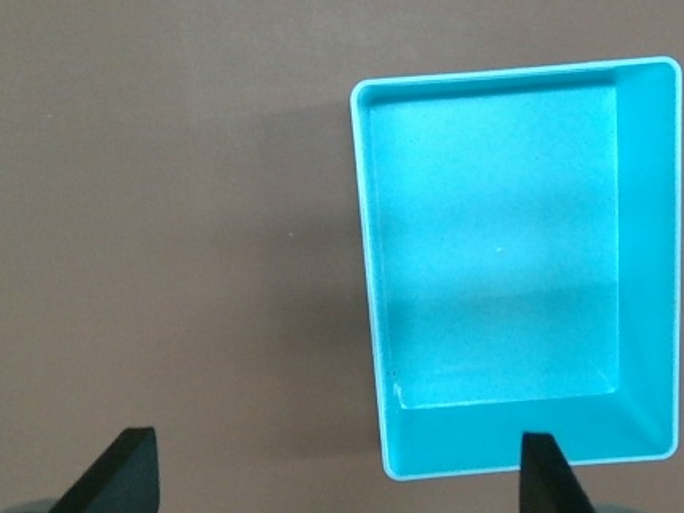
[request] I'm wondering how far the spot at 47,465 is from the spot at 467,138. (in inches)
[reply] The distance of the spot at 467,138 from the spot at 47,465 is about 20.4 in.
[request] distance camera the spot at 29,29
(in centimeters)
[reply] The distance from the camera to the spot at 29,29 is 54.0 cm.
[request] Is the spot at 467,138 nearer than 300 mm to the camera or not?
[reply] no
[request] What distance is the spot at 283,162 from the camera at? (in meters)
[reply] The range from the camera to the spot at 283,162 is 0.554 m.
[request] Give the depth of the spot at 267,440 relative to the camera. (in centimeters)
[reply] The camera is separated from the spot at 267,440 by 62.0 cm.
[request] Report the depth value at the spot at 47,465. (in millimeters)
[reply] The distance from the camera to the spot at 47,465 is 640 mm.
